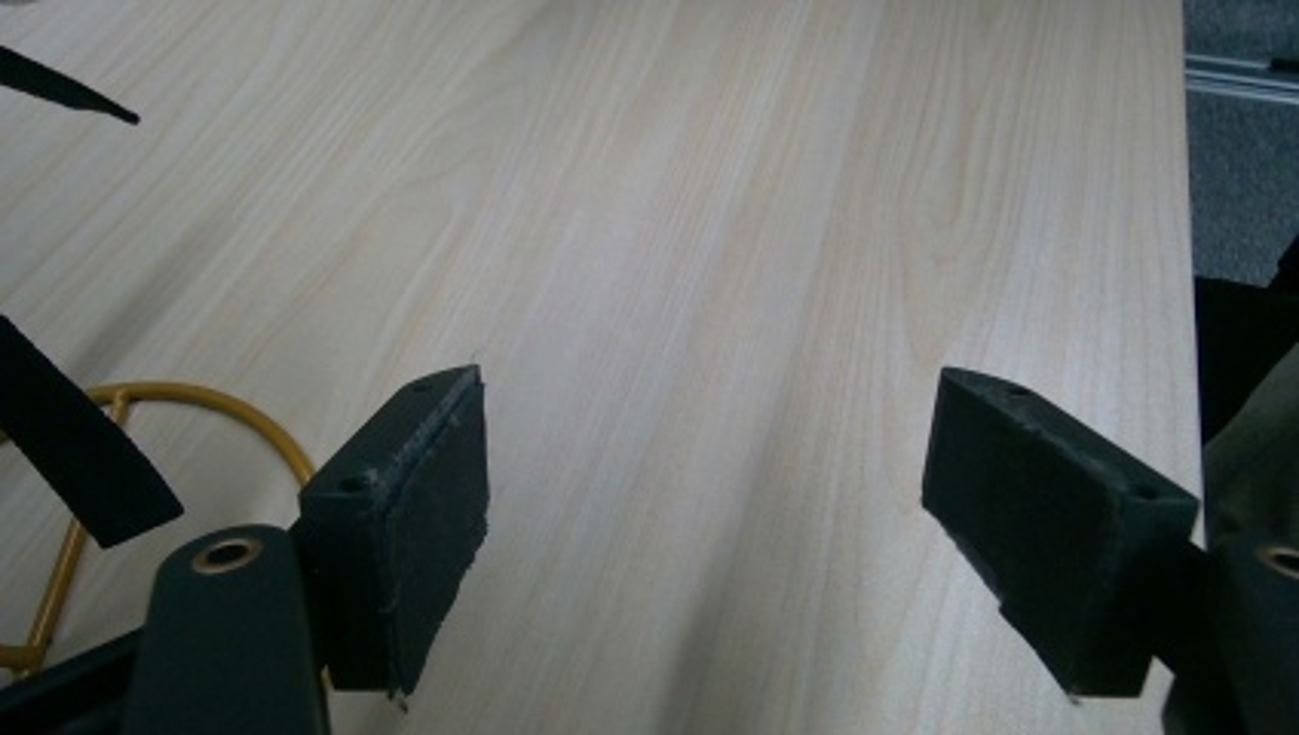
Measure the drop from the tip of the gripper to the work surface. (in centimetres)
approximately 6.6 centimetres
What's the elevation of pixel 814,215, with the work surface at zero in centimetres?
approximately 0.0 centimetres
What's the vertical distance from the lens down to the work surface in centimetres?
approximately 16.8 centimetres
